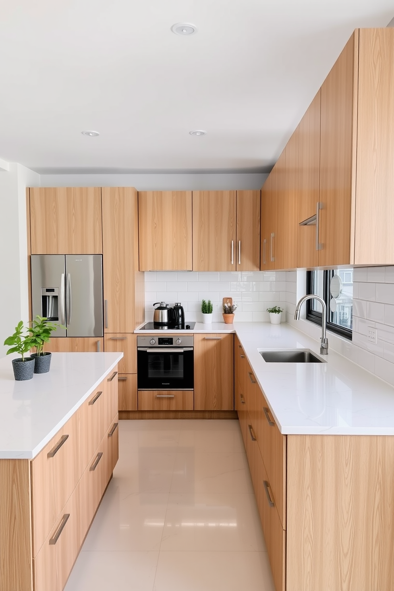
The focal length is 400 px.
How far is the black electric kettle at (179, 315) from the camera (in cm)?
417.2
